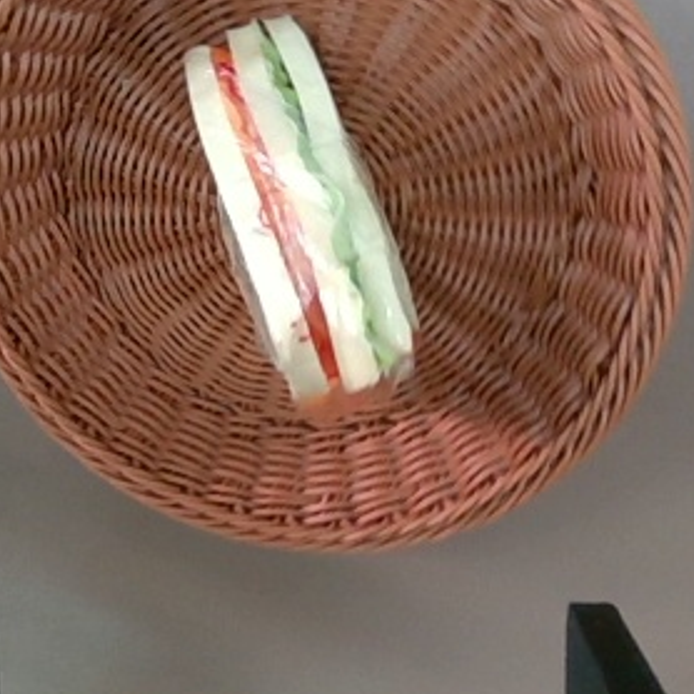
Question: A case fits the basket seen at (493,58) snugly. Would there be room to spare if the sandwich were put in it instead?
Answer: Yes.

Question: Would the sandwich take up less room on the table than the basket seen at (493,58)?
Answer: Yes.

